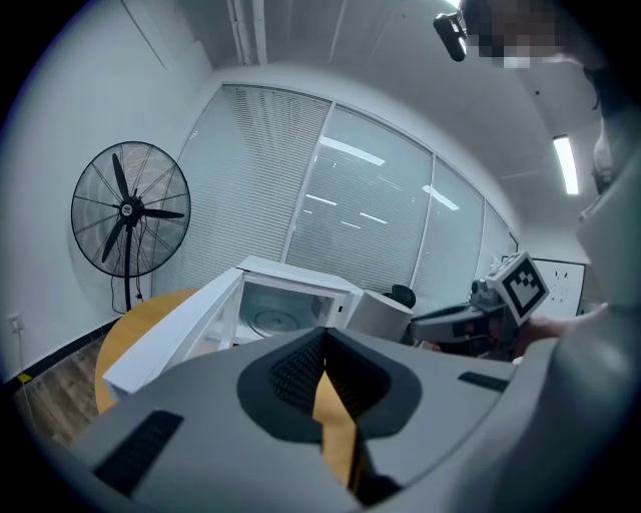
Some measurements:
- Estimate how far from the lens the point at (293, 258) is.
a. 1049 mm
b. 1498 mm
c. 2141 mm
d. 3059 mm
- a
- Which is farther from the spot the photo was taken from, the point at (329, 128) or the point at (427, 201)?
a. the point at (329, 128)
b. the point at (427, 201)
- b
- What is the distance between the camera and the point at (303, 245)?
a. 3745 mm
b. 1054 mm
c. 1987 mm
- b
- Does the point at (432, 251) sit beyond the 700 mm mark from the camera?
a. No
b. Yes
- b
